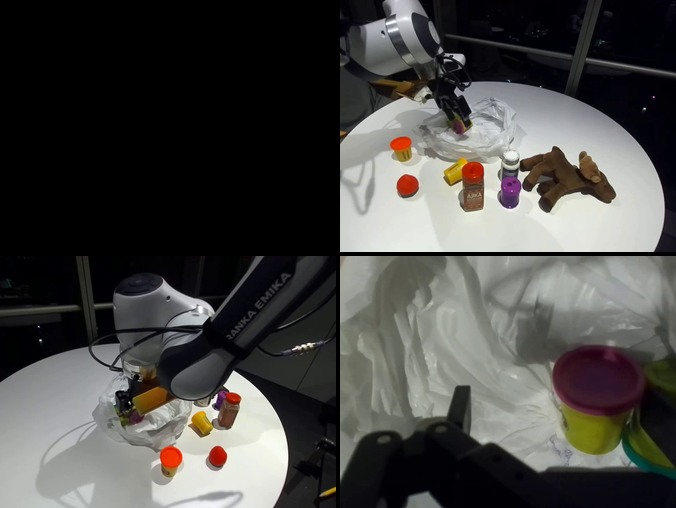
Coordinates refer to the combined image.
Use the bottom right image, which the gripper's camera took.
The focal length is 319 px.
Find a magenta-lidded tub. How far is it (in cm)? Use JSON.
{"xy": [596, 401], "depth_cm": 17.5}
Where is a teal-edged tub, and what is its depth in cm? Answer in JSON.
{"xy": [647, 452], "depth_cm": 18.7}
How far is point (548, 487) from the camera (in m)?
0.078
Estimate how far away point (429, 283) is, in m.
0.196
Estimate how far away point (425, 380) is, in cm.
24.2
